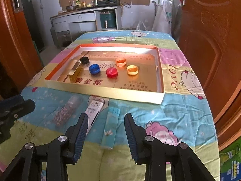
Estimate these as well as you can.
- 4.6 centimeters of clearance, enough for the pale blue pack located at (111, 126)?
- yes
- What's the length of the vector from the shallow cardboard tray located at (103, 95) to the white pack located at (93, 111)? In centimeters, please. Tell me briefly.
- 4.8 centimeters or so.
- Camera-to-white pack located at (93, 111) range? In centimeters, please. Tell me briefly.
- That's 22.1 centimeters.
